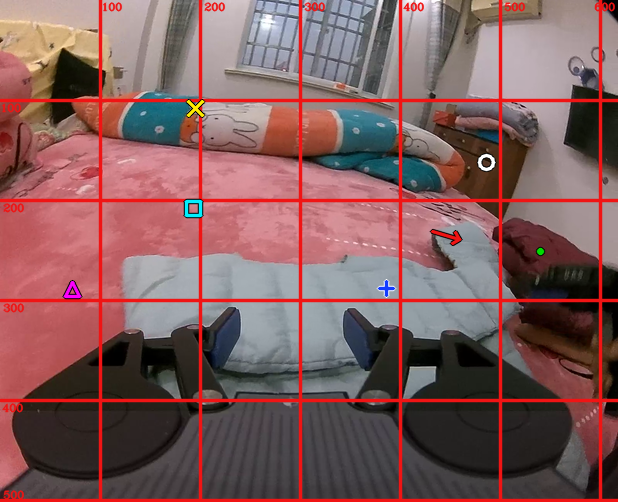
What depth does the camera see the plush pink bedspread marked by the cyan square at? about 0.481 m
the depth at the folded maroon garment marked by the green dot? about 0.313 m
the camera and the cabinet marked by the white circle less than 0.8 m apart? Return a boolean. false
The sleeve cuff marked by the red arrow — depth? about 0.462 m
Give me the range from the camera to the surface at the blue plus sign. about 0.291 m
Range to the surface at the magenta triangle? about 0.251 m
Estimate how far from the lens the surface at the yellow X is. about 0.830 m
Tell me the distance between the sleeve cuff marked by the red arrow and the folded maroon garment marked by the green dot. about 0.166 m
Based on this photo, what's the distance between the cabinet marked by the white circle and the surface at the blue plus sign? about 1.833 m
